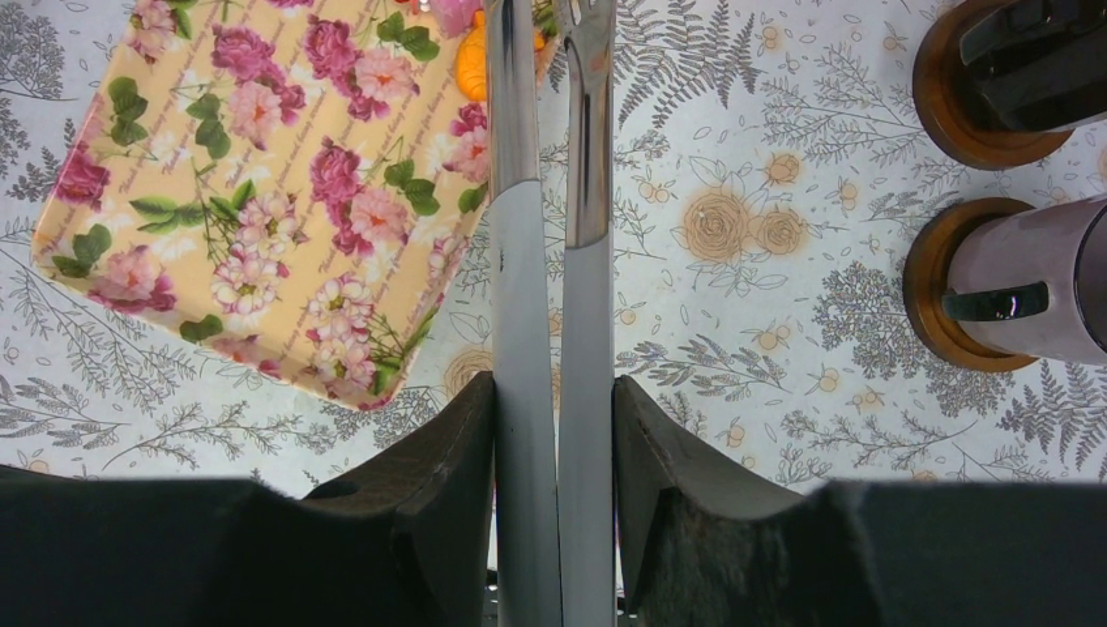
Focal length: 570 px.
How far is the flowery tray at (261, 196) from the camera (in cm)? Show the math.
Physical size ≈ 21.5 cm
Edges: (105, 74), (475, 229)
Size in pixels = √((475 - 105)² + (229 - 74)²) = 401 px
Distance from the camera = focal length · physical size / size in pixels = 570 · 21.5 / 401 = 30.6 cm
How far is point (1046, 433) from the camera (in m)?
0.36
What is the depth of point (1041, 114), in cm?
30.4
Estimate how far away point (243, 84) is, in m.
0.32
